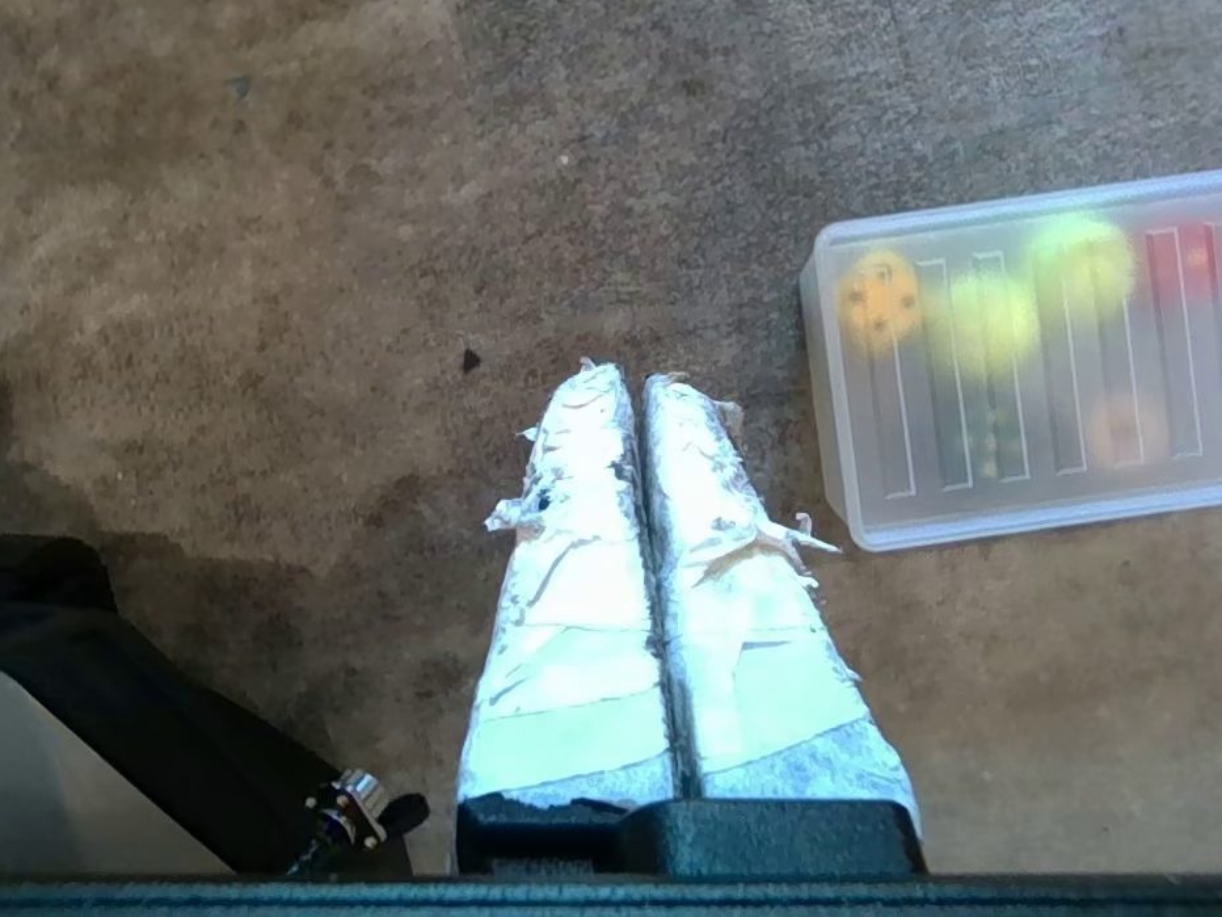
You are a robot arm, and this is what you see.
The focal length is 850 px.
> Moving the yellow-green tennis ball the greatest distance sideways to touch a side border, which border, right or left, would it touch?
left
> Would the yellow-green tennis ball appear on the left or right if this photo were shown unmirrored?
right
